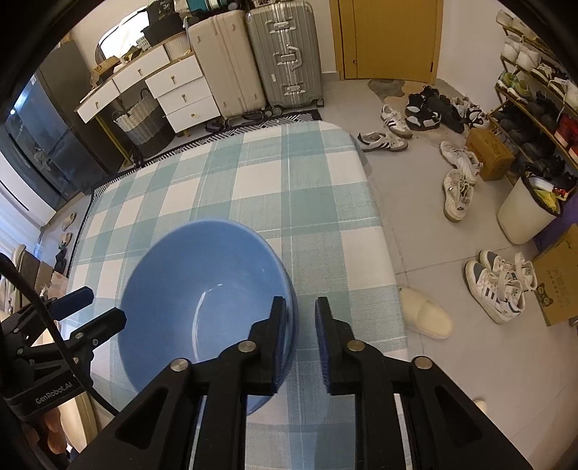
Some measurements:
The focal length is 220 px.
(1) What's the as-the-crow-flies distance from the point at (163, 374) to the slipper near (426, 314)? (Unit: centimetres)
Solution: 75.8 cm
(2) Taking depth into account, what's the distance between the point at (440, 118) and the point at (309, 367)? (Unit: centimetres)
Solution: 155.4 cm
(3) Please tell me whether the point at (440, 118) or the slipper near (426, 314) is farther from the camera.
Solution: The point at (440, 118)
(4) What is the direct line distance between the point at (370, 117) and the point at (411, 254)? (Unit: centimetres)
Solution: 98.1 cm
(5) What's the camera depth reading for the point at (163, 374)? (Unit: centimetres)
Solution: 6.1 cm
